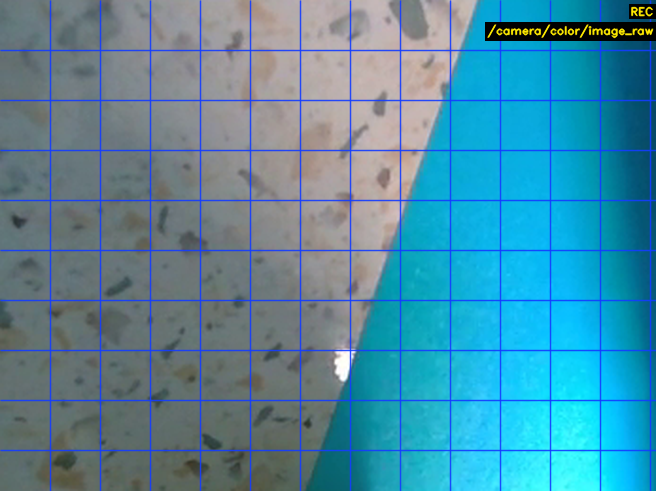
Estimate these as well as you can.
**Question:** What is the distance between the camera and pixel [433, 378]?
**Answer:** Roughly 8.2 cm.

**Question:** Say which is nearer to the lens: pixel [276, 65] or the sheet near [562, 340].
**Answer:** Pixel [276, 65].

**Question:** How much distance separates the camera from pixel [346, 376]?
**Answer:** Roughly 7.8 cm.

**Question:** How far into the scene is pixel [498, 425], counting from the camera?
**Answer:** Roughly 8.8 cm.

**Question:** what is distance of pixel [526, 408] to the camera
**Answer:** Roughly 8.9 cm.

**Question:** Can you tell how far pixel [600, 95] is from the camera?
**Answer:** Roughly 7.9 cm.

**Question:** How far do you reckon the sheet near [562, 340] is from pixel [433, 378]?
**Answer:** Roughly 1.8 cm.

